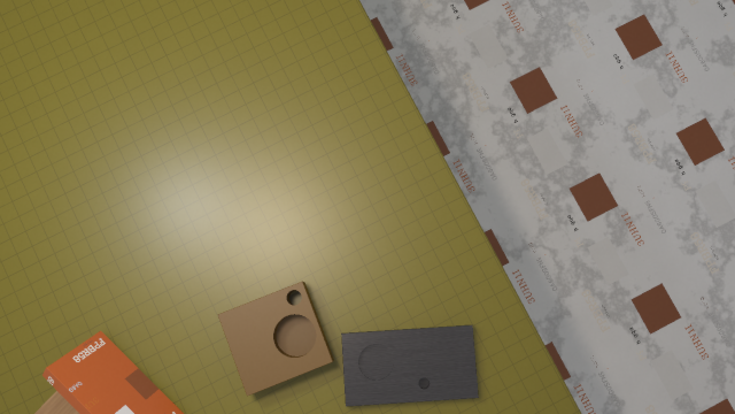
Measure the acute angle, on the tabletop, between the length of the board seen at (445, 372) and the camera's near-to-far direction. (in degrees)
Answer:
Approximately 87°.
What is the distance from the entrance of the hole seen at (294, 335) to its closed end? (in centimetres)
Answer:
Approximately 2.3 cm.
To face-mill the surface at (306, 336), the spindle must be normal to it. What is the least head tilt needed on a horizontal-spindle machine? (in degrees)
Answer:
Approximately 90°.
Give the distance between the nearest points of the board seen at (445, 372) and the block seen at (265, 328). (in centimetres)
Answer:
Approximately 1.0 cm.
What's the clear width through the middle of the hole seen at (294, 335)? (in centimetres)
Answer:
Approximately 4.7 cm.
